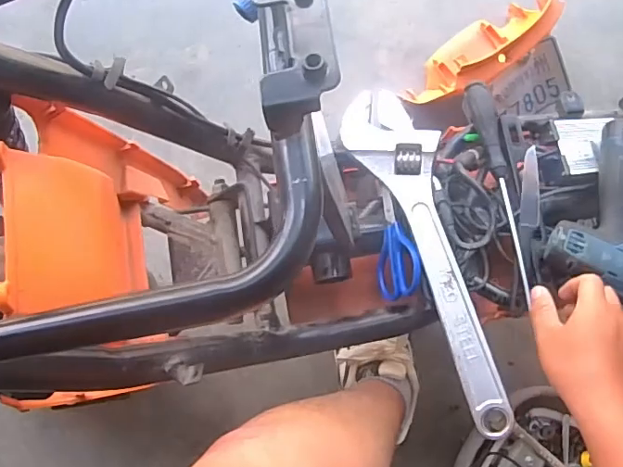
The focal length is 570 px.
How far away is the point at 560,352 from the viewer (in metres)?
0.43

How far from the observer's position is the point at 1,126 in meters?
0.39

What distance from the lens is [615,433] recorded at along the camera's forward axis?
14.61 inches

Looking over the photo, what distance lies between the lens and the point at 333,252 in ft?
1.77

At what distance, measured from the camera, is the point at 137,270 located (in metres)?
0.57

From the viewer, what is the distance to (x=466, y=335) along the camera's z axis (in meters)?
0.50

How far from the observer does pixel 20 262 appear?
365 mm
